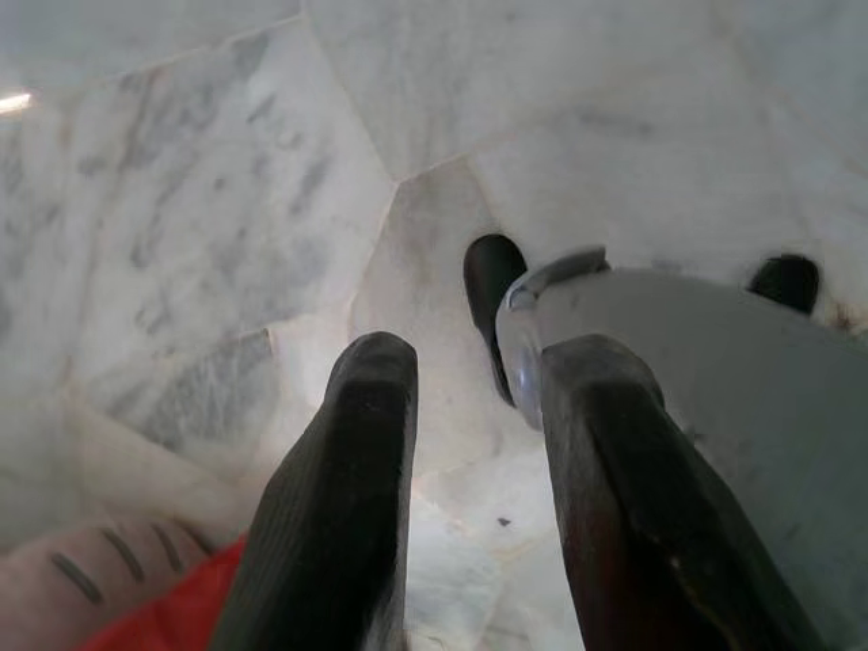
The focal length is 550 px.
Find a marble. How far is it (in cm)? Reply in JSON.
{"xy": [658, 170], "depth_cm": 60.7}
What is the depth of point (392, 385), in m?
0.077
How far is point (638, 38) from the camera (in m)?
0.594
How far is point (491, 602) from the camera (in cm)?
65.8
